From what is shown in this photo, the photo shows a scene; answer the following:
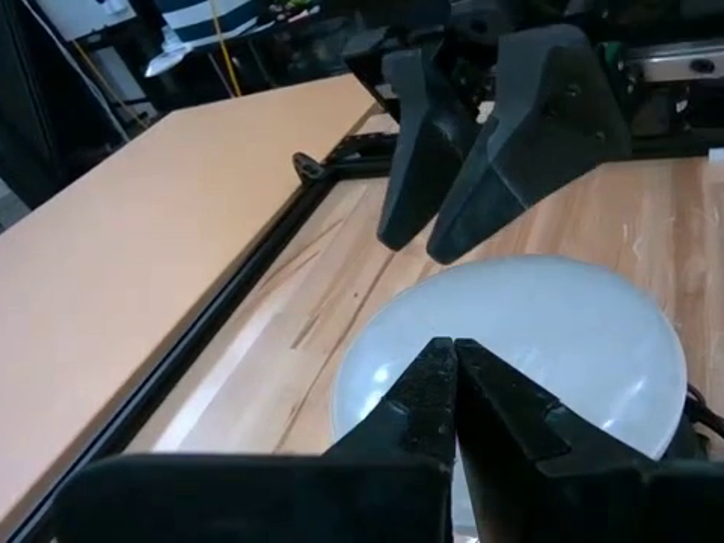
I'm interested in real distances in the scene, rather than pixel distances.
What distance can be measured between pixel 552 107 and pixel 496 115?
0.02 metres

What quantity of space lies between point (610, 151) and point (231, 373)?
355 millimetres

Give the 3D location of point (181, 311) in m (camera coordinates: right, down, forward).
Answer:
(-0.193, 0.043, 0.537)

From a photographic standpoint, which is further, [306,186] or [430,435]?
[306,186]

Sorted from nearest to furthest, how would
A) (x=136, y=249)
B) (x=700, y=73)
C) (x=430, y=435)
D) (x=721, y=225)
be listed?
(x=430, y=435) → (x=700, y=73) → (x=721, y=225) → (x=136, y=249)

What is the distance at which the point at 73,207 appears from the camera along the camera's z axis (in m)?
0.97

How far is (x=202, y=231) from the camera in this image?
26.34 inches

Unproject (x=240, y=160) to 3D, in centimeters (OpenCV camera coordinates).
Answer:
(-19.8, -18.2, 81.8)

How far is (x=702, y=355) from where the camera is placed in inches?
10.93

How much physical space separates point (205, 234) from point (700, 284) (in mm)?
557

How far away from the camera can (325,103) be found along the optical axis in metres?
0.88

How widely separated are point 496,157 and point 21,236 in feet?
3.43

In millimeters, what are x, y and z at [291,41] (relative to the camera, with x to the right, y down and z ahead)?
(-300, -996, 2143)

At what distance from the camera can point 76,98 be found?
3.47 m

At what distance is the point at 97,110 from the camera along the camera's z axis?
11.784ft

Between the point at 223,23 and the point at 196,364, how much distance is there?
2004mm

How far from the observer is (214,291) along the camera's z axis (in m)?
0.54

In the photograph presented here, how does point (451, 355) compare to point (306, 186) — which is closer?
point (451, 355)

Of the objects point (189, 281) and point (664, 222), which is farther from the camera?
point (189, 281)

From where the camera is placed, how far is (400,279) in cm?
43.5

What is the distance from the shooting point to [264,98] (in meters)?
1.05

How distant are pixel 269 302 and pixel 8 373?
1.108 ft

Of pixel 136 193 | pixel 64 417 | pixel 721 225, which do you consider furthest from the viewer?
pixel 136 193
